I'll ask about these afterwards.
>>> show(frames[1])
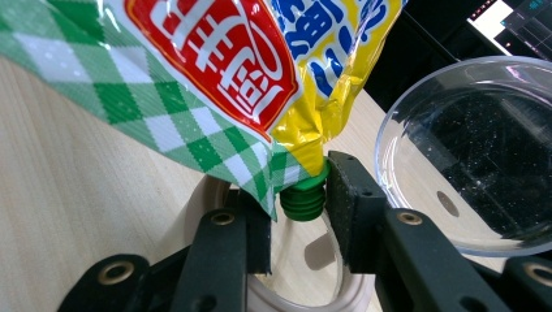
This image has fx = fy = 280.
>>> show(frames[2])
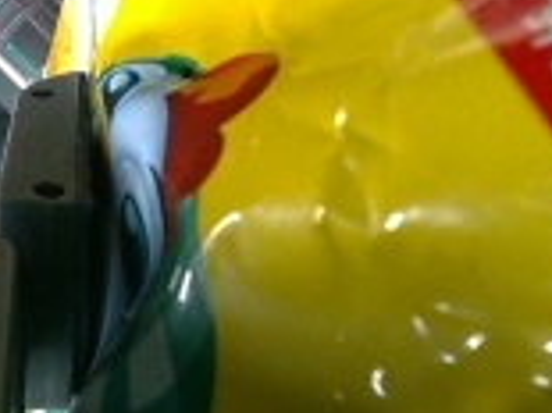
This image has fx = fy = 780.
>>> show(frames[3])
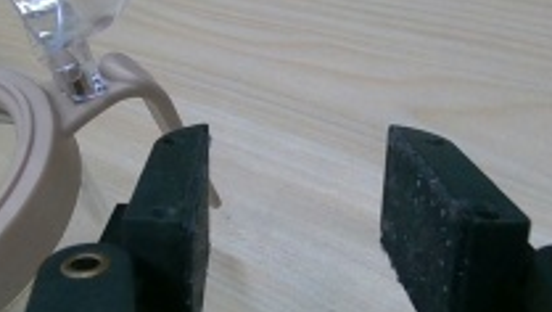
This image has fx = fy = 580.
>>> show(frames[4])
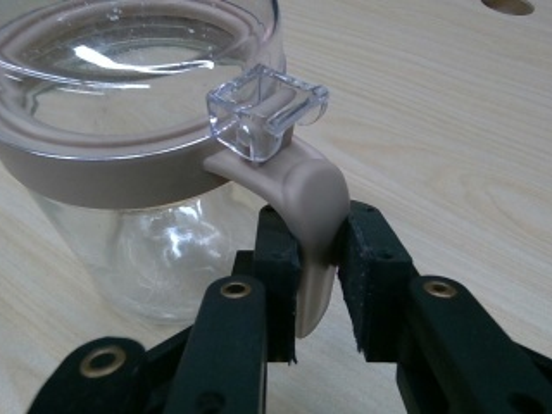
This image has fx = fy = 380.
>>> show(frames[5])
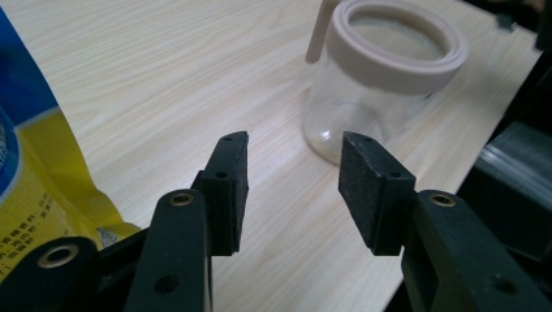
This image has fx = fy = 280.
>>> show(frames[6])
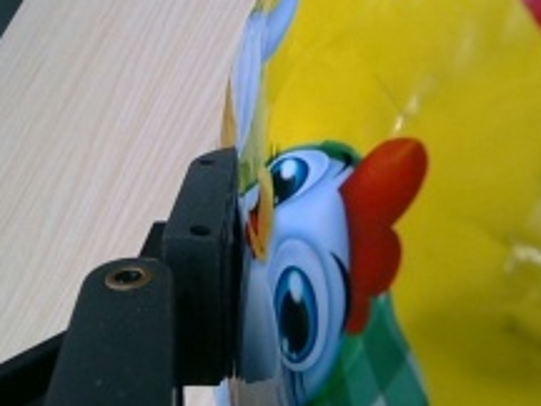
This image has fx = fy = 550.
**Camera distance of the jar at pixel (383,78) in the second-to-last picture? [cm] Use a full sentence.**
The depth at the jar at pixel (383,78) in the second-to-last picture is 15.0 centimeters.

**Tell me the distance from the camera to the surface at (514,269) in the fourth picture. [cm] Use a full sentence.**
The surface at (514,269) in the fourth picture lies at roughly 17.2 centimeters from the camera.

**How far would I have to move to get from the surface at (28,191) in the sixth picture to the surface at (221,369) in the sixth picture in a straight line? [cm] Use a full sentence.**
A string stretched from the surface at (28,191) in the sixth picture to the surface at (221,369) in the sixth picture would measure 29.2 centimeters.

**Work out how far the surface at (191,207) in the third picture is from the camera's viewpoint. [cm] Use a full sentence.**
The depth of the surface at (191,207) in the third picture is 7.7 centimeters.

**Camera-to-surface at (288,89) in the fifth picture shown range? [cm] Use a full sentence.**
From where the picture was taken, the surface at (288,89) in the fifth picture shown is about 26.4 centimeters away.

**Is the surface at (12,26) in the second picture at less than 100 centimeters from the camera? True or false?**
False

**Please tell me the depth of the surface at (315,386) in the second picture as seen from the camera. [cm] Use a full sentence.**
The picture puts the surface at (315,386) in the second picture at a depth of 6.5 centimeters.

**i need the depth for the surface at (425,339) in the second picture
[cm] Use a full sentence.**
Looking through the camera, the surface at (425,339) in the second picture is about 6.3 centimeters away.

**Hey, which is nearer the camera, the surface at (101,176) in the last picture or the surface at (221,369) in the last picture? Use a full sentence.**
Of the two, the surface at (101,176) in the last picture and the surface at (221,369) in the last picture, the one nearest the camera is the surface at (221,369) in the last picture.

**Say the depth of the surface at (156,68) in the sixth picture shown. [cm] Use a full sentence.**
The surface at (156,68) in the sixth picture shown lies at roughly 31.0 centimeters from the camera.

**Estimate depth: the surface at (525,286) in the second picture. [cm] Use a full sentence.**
The depth at the surface at (525,286) in the second picture is 6.0 centimeters.

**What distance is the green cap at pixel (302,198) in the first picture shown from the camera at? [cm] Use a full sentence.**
The green cap at pixel (302,198) in the first picture shown appears at a camera distance of 9.2 centimeters.

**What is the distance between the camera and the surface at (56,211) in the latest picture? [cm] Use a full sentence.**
The range from the camera to the surface at (56,211) in the latest picture is 31.5 centimeters.

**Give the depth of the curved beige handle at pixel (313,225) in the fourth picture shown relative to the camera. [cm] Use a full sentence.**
The curved beige handle at pixel (313,225) in the fourth picture shown has a depth from the camera of 8.3 centimeters.

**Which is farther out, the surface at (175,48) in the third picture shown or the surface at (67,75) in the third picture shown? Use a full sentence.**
Comparing the surface at (67,75) in the third picture shown and the surface at (175,48) in the third picture shown, the more distant object is the surface at (175,48) in the third picture shown.

